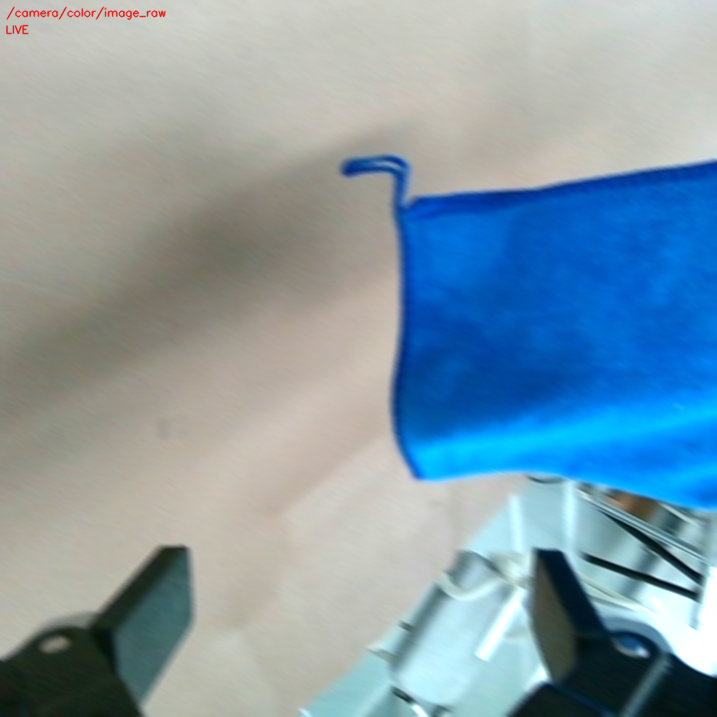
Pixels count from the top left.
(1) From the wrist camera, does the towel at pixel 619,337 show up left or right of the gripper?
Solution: right
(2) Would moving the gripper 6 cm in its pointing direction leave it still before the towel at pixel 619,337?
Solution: yes
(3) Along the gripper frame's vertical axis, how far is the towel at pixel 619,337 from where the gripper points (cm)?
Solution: 6.5 cm up
